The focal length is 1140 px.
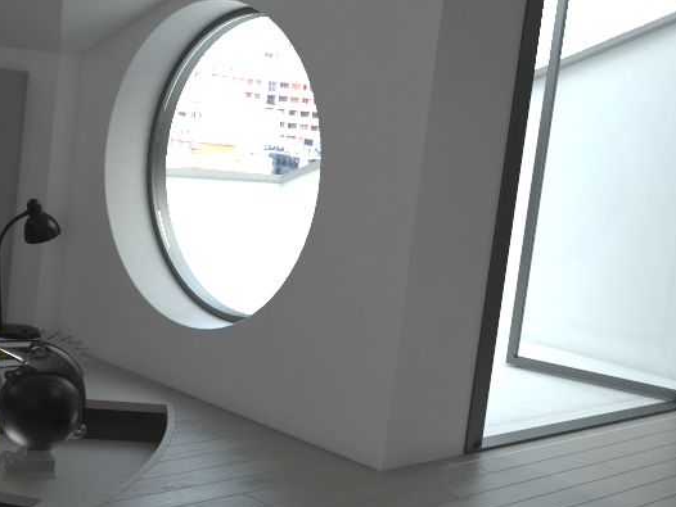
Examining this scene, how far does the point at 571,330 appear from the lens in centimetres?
2760

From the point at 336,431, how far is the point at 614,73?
2431 cm

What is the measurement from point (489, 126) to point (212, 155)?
97.3 ft

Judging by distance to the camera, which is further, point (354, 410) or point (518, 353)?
point (518, 353)

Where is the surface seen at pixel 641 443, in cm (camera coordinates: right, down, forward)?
(139, 87, 529)

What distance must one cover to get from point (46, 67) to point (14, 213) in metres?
0.79

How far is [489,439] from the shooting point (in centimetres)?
495

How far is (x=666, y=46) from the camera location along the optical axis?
27070 millimetres

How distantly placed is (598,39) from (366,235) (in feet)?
118

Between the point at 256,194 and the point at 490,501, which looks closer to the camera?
the point at 490,501

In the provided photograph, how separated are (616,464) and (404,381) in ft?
3.73

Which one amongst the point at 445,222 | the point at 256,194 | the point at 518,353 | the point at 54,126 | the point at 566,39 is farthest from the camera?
the point at 566,39

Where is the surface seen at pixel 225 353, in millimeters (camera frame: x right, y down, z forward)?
(-491, 437, 4953)

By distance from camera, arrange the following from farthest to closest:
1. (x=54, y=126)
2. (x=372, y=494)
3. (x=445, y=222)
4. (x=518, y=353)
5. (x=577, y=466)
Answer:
(x=518, y=353), (x=54, y=126), (x=577, y=466), (x=445, y=222), (x=372, y=494)

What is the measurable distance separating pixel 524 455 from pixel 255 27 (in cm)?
2997

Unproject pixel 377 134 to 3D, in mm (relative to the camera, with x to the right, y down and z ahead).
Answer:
(149, -457, 4361)

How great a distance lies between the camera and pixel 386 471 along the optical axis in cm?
435

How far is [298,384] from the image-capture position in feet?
15.2

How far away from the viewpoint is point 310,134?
34114mm

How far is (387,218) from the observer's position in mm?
4326

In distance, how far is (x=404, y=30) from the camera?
4267 mm

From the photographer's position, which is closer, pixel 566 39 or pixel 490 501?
pixel 490 501

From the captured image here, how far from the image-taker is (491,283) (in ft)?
15.3
